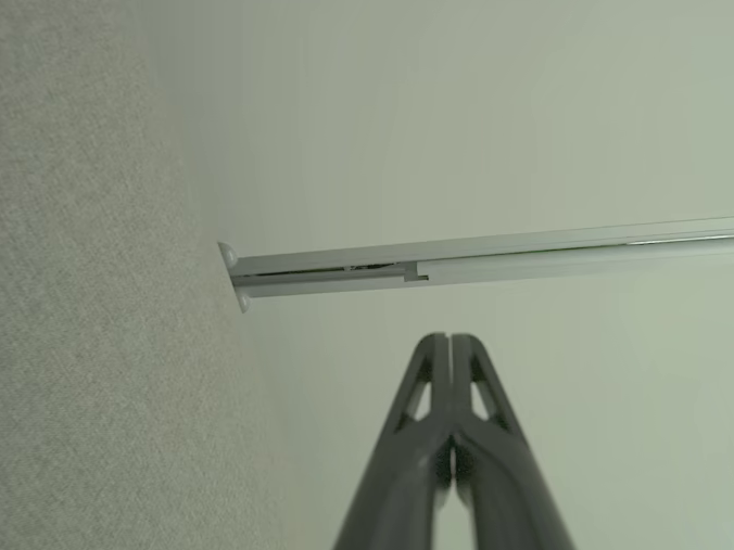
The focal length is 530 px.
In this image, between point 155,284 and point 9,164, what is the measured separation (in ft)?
0.356

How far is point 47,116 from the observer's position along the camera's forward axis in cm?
26.0

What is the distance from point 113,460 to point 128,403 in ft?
0.100

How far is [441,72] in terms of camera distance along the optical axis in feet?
2.095

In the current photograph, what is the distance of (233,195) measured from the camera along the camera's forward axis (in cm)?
73.1

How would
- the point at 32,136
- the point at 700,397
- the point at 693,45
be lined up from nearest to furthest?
the point at 32,136 → the point at 693,45 → the point at 700,397

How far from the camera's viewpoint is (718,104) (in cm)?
62.5

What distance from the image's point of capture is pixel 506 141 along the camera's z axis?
0.671 m

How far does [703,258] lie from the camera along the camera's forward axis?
0.718 m

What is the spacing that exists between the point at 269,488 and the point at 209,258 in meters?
0.208

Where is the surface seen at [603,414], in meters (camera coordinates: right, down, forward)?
(0.413, 0.247, 0.871)

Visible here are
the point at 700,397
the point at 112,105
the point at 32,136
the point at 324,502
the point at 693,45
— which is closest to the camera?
the point at 32,136

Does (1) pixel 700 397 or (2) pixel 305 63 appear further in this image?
(1) pixel 700 397

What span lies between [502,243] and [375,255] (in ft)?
0.588

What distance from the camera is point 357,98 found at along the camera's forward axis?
661 millimetres

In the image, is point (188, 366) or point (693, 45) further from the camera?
point (693, 45)

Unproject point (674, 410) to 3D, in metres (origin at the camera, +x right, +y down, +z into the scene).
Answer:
(0.544, 0.241, 0.857)

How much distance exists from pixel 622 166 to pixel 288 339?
539 mm

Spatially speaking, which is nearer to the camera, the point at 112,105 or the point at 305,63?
the point at 112,105

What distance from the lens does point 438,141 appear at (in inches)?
26.68

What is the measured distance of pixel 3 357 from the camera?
8.34 inches

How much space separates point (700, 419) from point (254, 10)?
936 mm

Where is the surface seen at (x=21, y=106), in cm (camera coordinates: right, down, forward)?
(-13.9, -6.8, 24.4)
